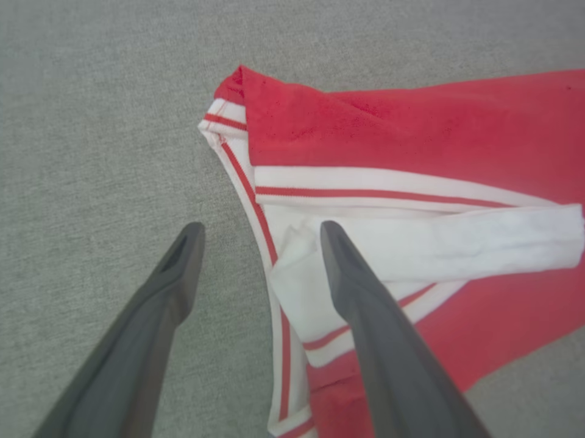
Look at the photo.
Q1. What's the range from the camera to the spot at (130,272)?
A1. 136 millimetres

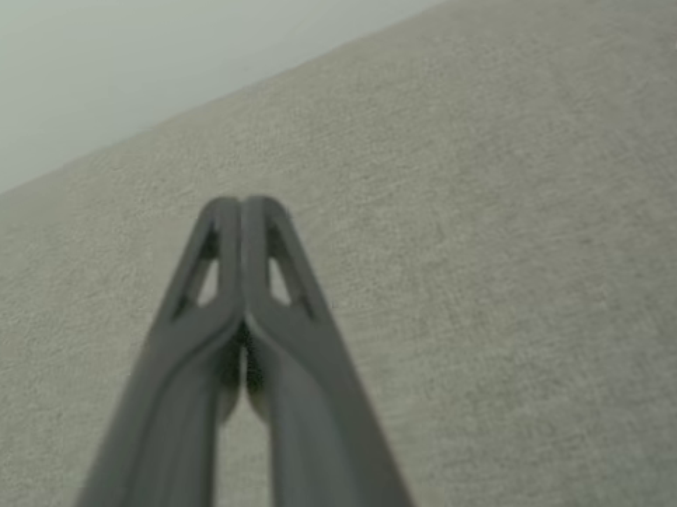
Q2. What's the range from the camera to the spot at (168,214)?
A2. 362 millimetres

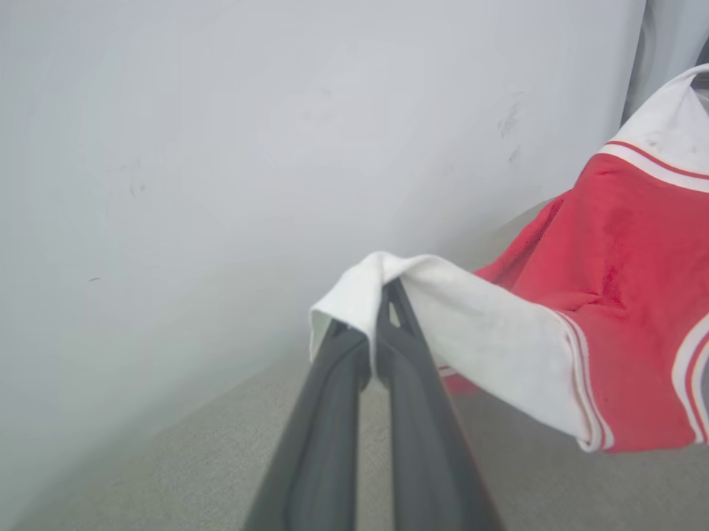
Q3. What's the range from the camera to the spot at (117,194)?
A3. 490 millimetres

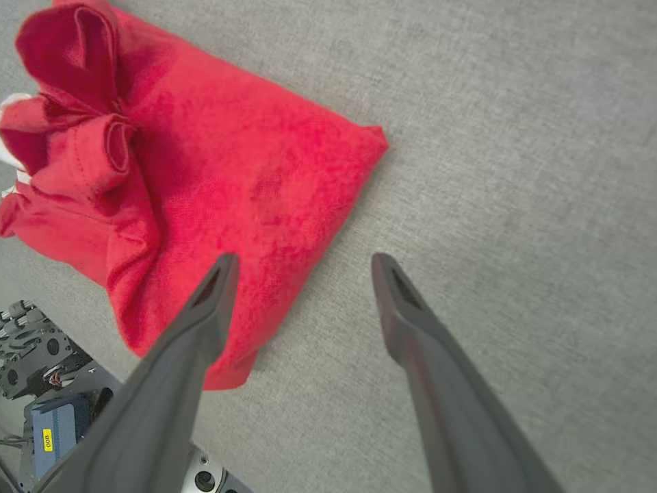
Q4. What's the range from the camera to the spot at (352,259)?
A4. 160 millimetres

